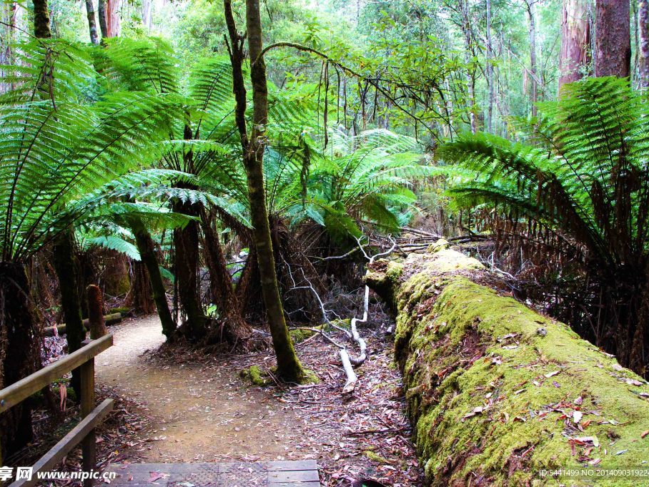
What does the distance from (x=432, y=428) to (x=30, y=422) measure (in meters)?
2.71

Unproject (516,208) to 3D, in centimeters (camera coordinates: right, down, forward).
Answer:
(154, -28, 354)

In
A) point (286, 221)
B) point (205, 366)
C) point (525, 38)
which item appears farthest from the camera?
point (525, 38)

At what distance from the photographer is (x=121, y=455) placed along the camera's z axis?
3054 millimetres

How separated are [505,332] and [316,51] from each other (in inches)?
89.5

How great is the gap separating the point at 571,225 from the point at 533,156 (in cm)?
57

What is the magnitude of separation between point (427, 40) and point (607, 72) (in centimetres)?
232

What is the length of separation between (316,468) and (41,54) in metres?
3.35

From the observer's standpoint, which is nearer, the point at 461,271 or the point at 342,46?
the point at 342,46

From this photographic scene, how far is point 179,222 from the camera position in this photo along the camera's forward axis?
3.81 metres

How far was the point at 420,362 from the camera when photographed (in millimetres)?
3279

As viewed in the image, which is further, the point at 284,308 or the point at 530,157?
the point at 284,308

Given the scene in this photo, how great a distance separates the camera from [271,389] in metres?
4.15

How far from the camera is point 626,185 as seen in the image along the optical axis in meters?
2.89

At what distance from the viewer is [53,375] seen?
243 centimetres

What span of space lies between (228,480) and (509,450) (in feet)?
5.63

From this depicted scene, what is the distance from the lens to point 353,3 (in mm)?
19874

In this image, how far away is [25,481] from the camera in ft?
6.83

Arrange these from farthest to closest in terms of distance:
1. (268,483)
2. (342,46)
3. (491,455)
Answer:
1. (342,46)
2. (268,483)
3. (491,455)

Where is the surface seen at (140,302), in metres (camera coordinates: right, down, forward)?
(-3.19, 1.03, 7.75)

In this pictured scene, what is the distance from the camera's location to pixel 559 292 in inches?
131

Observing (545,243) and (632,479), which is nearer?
(632,479)

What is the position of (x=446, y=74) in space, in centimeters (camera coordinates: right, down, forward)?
(95, -132, 344)
